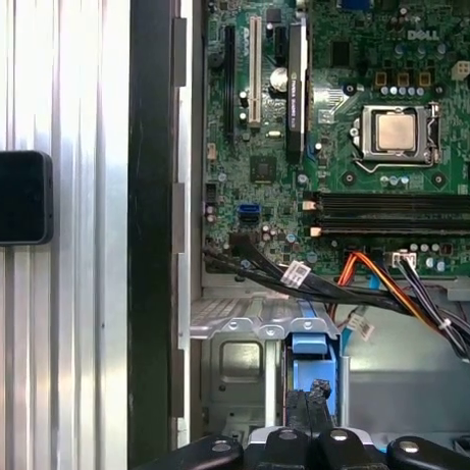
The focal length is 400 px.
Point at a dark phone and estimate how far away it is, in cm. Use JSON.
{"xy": [1, 197], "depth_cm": 33.7}
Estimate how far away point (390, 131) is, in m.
0.33
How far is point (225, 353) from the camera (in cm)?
34.9
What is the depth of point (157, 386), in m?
0.18
